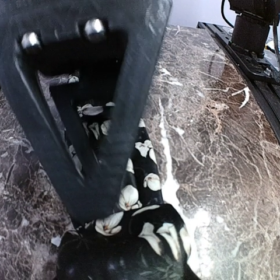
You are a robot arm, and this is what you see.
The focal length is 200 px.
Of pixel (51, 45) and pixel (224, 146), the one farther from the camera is pixel (224, 146).
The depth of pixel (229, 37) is 35.3 centimeters.
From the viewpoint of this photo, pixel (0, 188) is 11.6 centimeters away.
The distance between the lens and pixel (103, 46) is 6.1 centimeters.
